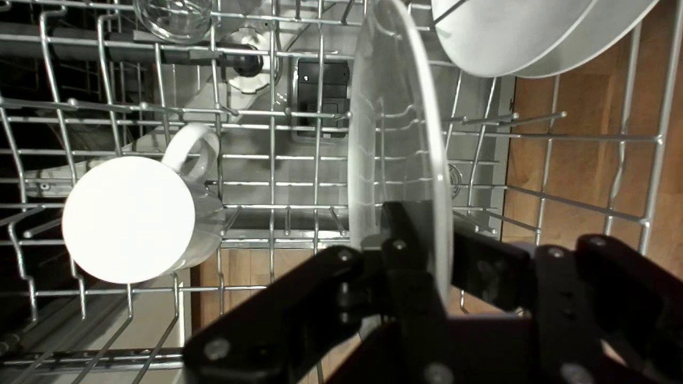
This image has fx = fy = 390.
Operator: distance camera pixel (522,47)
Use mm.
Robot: 263 mm.
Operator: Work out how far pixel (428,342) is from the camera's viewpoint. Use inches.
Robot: 3.1 in.
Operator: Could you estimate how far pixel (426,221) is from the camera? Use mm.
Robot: 142 mm.
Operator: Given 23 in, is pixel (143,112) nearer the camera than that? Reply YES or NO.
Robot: YES.
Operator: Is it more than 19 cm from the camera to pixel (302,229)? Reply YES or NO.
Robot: YES.
